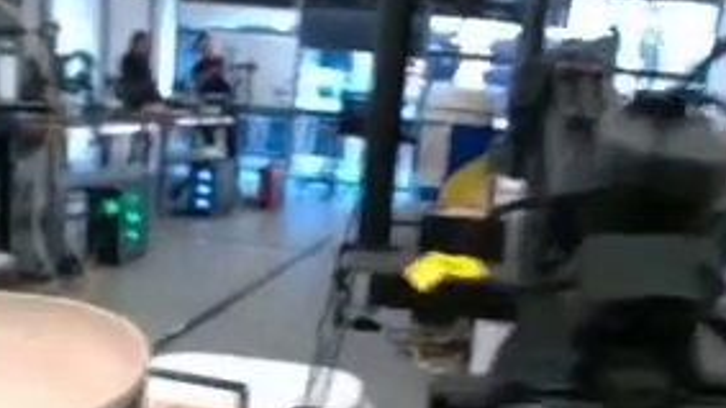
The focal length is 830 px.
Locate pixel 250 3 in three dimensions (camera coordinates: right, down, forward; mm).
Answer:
(-730, -1265, 5520)

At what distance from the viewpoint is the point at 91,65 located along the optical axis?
16.941ft

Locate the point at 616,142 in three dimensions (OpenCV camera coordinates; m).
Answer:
(0.116, -0.027, 0.389)

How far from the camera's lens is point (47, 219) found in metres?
3.976

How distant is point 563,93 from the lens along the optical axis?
1.887 ft

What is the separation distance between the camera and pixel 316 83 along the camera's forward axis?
17.834ft

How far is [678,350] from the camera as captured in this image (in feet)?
1.221

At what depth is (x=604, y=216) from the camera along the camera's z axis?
1.318 feet

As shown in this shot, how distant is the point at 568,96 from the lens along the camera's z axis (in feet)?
1.871

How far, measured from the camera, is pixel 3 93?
3.797m

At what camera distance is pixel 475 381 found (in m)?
0.384

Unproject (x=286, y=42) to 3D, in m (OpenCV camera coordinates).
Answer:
(-0.493, -1.006, 5.428)
